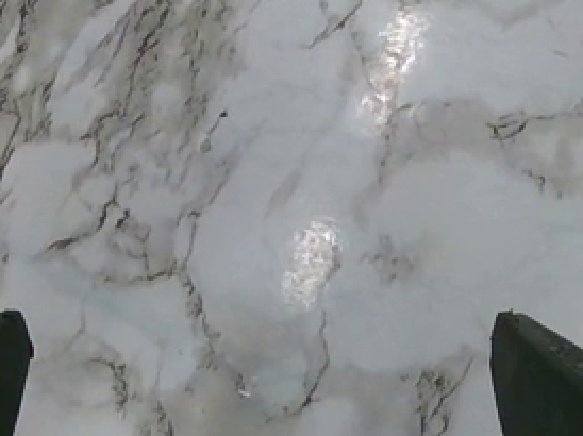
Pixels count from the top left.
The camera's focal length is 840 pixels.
How far is pixel [262, 407] from me, looking through this camera, in cm? Format: JSON Answer: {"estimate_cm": 25.7}
is the camera less than 50 centimetres away from pixel [501, 207]
Format: JSON Answer: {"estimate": true}
Depth estimate for pixel [464, 320], please. Report lengths in cm. Format: JSON Answer: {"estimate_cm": 26.2}
